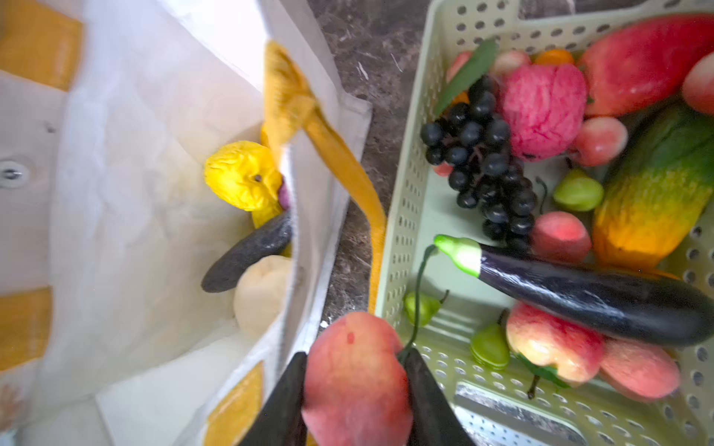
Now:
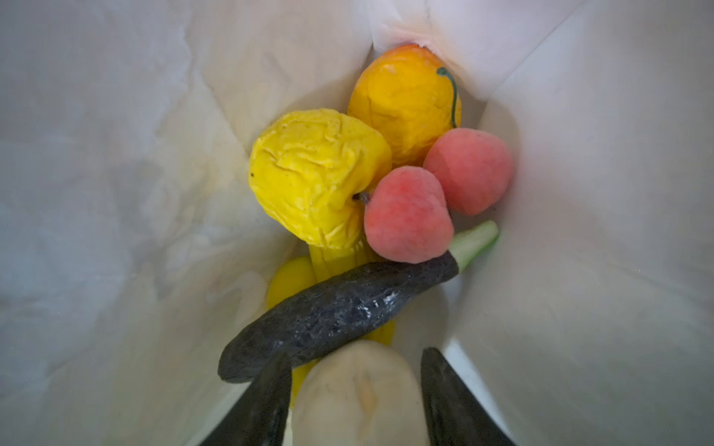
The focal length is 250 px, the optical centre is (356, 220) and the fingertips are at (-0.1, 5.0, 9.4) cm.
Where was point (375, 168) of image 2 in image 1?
[258, 162]
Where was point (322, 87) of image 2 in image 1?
[245, 131]
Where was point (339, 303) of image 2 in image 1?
[257, 235]
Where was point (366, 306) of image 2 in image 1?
[270, 234]
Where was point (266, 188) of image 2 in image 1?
[210, 180]
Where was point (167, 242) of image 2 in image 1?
[166, 207]
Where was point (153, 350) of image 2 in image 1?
[163, 264]
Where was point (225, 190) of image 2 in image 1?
[195, 188]
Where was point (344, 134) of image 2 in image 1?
[243, 149]
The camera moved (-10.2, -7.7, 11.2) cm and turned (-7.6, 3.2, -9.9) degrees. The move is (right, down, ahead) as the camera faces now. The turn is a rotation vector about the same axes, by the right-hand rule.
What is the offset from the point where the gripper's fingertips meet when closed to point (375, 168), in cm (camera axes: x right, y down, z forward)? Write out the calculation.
Match in image 1: (258, 162)
Lens distortion: small
With the camera's turn undone = (258, 162) rotated by (7.6, -3.2, 9.9) degrees = (252, 105)
Disparity in x = 252 - 375 = -123 px
Pixels from centre = 252 - 356 = -104 px
Depth = (focal length * move right - pixels from centre * move ahead) / disparity = (250 * (-10.2) - (-104) * 11.2) / (-123) = (-2550 - (-1164.8)) / (-123) = -1385.2 / (-123) = 11.3 cm
Right of the camera ~ 0.8 cm
Down from the camera ~ -2.2 cm
Offset = (right, down, depth) - fingertips = (0.8, -2.2, 11.3) - (-0.1, 5.0, 9.4) = (0.9, -7.2, 1.9) cm
Is that point where the fingertips would close? no
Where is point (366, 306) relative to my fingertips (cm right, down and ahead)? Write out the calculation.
Match in image 1: (270, 234)
Lens distortion: small
With the camera's turn undone = (270, 234) rotated by (7.6, -3.2, 9.9) degrees = (255, 184)
Disparity in y = 184 - 306 = -122 px
Pixels from centre = 184 - 220 = -36 px
Depth = (focal length * move down - pixels from centre * move ahead) / disparity = (250 * (-7.7) - (-36) * 11.2) / (-122) = (-1925 - (-403.2)) / (-122) = -1521.8 / (-122) = 12.5 cm
Right of the camera ~ 0.5 cm
Down from the camera ~ 4.0 cm
Offset = (right, down, depth) - fingertips = (0.5, 4.0, 12.5) - (-0.1, 5.0, 9.4) = (0.6, -1.0, 3.1) cm
Is that point where the fingertips would close? no
